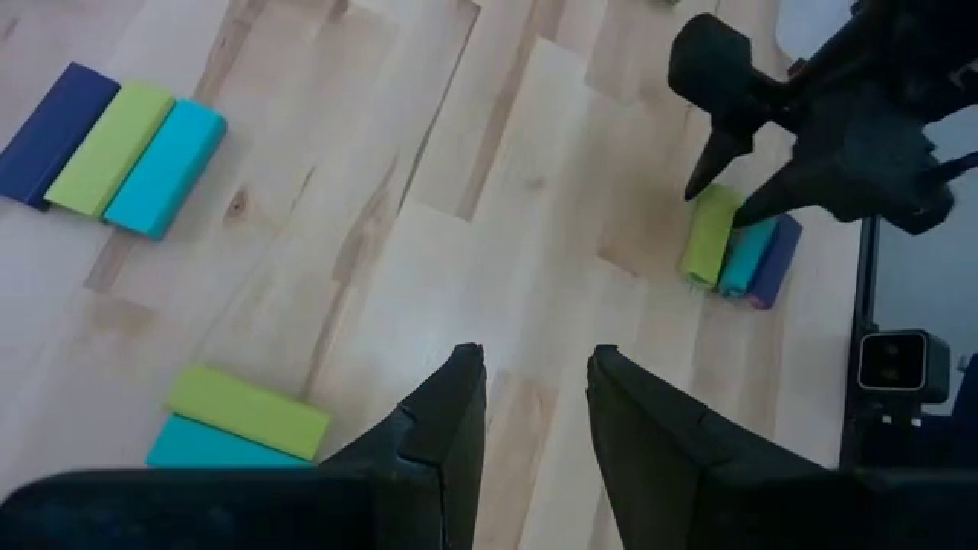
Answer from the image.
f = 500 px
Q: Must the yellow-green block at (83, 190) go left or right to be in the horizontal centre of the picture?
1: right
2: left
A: 1
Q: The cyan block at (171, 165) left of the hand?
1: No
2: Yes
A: 2
